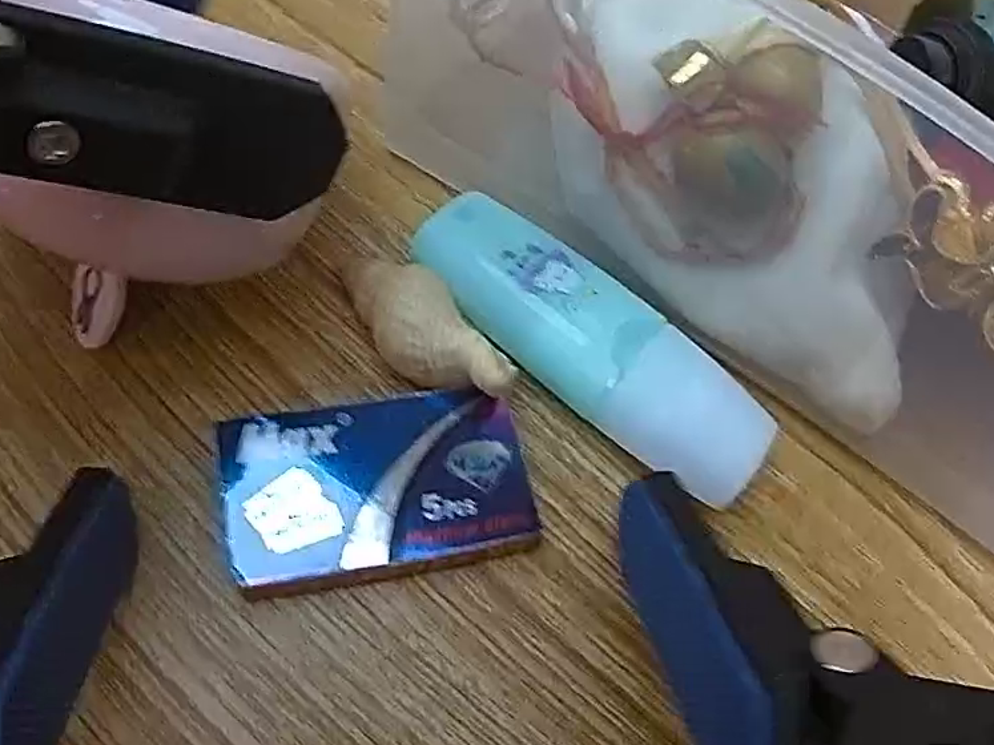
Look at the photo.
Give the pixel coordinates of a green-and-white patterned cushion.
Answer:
green-and-white patterned cushion not found
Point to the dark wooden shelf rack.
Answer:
not found
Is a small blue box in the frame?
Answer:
yes
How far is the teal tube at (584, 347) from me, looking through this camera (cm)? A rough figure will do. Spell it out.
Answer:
thirteen centimetres
